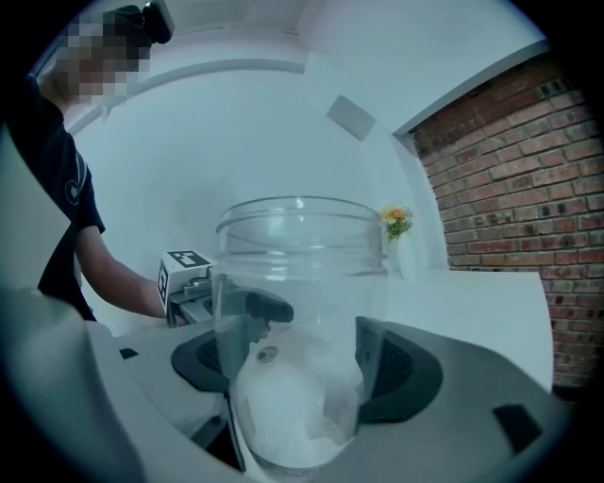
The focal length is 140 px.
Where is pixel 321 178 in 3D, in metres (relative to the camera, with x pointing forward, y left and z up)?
(0.541, -0.074, 0.253)

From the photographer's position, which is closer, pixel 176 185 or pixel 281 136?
pixel 176 185

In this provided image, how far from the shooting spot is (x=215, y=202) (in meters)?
0.43

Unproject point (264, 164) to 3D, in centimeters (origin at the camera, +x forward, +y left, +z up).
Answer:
(48.4, 14.2, 28.8)

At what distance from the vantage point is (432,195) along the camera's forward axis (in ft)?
1.71

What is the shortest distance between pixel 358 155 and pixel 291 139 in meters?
0.33

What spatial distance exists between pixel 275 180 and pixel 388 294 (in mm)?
586

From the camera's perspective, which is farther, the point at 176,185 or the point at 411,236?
the point at 411,236

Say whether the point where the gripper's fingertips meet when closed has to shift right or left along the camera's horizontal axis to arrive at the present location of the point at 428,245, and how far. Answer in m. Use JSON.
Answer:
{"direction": "right", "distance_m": 0.553}

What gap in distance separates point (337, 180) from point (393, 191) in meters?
0.25

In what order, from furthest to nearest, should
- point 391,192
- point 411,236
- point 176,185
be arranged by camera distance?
point 391,192 → point 411,236 → point 176,185

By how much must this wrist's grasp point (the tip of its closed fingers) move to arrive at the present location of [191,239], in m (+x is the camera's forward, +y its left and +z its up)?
(0.291, 0.359, 0.062)

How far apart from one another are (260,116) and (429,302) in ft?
3.06

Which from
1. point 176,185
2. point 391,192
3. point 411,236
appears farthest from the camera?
point 391,192

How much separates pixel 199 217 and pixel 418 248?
0.82m

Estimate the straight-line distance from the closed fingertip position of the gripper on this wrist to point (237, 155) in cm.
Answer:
56.7

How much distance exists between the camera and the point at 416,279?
0.46 m

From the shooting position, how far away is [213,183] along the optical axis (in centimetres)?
43.0

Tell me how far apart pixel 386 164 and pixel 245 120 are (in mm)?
636

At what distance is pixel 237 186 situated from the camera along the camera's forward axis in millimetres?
453

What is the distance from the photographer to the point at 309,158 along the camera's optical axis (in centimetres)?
53.3

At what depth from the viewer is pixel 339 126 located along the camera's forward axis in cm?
59.0

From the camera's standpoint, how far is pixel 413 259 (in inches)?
18.13

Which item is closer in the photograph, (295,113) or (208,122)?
(208,122)

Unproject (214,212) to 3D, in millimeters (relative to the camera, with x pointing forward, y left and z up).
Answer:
(428, 295, 97)

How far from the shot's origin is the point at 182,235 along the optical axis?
38.8 cm

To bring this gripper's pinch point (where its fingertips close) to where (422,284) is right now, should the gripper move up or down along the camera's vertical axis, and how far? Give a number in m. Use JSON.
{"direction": "down", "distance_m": 0.104}
